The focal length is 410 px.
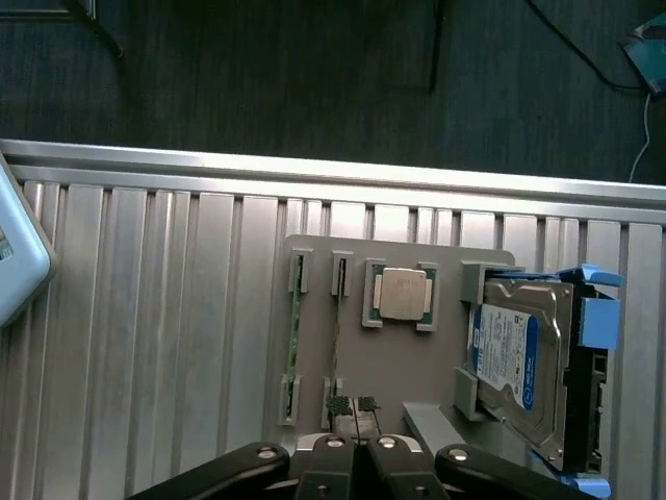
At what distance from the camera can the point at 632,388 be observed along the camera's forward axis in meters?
0.378

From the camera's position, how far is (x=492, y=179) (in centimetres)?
37.8

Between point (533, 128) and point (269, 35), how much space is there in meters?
0.868

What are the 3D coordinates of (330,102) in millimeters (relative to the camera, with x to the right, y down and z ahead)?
(-5, -462, 1243)

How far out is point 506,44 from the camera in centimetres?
128.4

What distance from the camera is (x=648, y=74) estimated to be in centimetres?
131.5

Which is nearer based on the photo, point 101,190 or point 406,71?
point 101,190

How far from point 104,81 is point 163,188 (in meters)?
1.102

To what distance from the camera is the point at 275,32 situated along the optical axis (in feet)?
4.102

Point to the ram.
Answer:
(335,332)

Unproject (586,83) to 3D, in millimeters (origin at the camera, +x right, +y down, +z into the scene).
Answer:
(813, -546, 1295)

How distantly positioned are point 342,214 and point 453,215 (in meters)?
0.102

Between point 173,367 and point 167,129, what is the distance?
3.393ft

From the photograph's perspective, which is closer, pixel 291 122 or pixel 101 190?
pixel 101 190

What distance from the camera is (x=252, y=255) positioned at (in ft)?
1.215

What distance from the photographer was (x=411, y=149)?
124.5cm

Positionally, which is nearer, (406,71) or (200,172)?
(200,172)

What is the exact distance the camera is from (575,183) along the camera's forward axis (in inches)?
14.96
